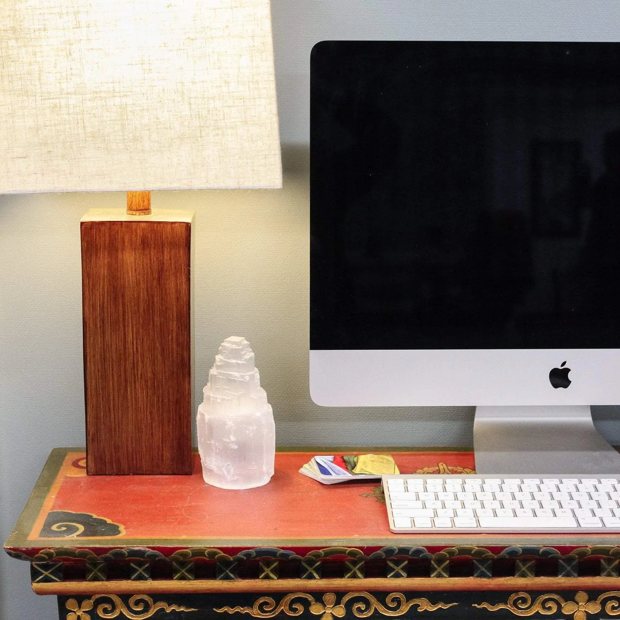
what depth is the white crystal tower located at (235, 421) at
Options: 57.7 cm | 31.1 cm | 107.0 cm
107.0 cm

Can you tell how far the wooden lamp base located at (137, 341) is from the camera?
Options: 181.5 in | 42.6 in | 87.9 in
42.6 in

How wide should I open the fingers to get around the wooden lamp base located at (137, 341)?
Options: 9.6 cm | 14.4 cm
9.6 cm

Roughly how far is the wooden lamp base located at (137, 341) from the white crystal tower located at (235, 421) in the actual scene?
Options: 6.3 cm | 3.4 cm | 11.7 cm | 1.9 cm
11.7 cm

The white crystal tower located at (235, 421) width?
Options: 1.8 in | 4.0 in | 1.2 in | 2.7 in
2.7 in

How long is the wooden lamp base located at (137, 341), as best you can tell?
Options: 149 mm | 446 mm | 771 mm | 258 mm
258 mm

